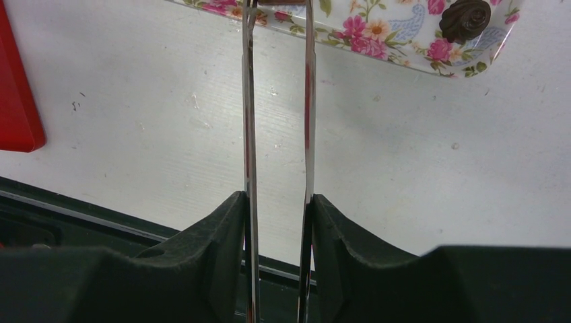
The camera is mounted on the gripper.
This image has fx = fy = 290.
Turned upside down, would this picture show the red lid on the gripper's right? Yes
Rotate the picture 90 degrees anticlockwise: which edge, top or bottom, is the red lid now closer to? Bottom
